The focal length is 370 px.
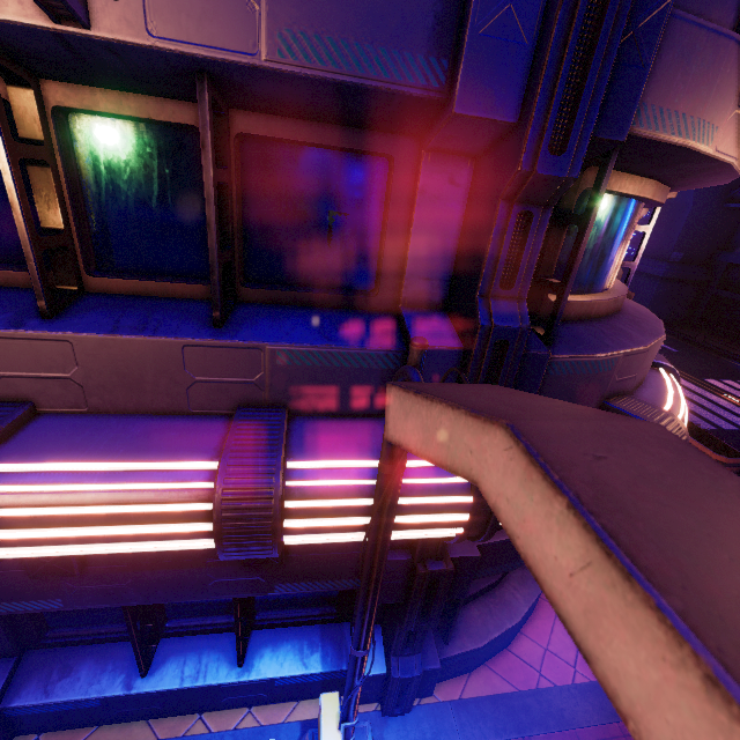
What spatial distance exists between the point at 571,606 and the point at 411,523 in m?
2.39

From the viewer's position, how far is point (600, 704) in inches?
217

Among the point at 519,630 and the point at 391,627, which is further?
the point at 519,630

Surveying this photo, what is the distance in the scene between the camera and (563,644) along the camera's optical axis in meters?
6.25

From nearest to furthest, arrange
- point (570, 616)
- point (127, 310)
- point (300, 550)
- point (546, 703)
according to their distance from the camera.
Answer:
point (570, 616), point (127, 310), point (300, 550), point (546, 703)

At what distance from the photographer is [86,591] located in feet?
12.0

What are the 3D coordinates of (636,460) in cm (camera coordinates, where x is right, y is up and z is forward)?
(41, -14, 56)

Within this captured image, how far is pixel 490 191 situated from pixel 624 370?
2.51 metres

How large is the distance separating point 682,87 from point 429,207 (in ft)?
5.98

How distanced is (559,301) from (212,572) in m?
4.28

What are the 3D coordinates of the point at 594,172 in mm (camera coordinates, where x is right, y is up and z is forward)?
(1942, 1703, 3195)

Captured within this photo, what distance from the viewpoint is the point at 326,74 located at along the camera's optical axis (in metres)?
2.16

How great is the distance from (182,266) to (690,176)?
4.77 metres

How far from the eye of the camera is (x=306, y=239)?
3209mm

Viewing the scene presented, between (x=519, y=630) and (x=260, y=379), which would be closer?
(x=260, y=379)

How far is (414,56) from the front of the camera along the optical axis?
2.18m

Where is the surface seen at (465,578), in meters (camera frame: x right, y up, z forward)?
(1.10, -2.40, 4.25)

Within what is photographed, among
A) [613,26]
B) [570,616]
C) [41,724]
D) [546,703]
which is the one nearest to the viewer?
[570,616]

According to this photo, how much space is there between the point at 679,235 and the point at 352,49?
3387cm

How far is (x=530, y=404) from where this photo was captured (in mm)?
868

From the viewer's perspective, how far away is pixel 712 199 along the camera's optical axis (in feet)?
84.2

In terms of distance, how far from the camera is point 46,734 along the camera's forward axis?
4.59 m

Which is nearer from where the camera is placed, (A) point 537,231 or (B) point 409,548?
(A) point 537,231
